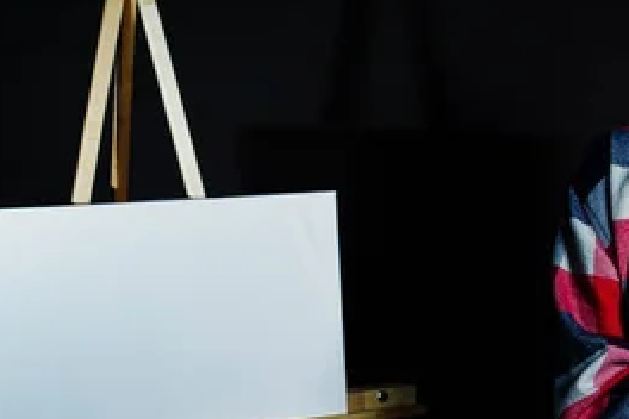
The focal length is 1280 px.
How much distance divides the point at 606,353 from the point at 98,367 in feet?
2.19

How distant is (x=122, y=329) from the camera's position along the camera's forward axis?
1.68m

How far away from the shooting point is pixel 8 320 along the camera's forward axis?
5.31 ft

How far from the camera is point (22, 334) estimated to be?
163 centimetres

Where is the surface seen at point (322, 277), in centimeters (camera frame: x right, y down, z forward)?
(1, 9, 176)

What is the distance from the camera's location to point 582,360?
4.62ft

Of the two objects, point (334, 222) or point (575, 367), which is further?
point (334, 222)

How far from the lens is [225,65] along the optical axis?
81.8 inches

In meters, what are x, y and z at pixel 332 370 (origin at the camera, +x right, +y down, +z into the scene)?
(0.02, 0.22, 1.77)

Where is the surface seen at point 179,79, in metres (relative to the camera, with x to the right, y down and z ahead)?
(-0.21, -0.20, 2.05)

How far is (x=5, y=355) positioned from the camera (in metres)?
1.62

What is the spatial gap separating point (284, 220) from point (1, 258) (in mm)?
373

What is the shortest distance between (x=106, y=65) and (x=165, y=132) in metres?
0.35

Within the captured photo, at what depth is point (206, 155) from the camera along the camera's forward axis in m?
2.08

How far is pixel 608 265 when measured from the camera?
1426 mm

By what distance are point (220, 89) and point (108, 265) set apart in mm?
500

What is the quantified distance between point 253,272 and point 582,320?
0.49 m

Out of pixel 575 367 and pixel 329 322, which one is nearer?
pixel 575 367

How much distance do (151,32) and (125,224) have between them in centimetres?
27

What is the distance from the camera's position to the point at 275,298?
1745mm
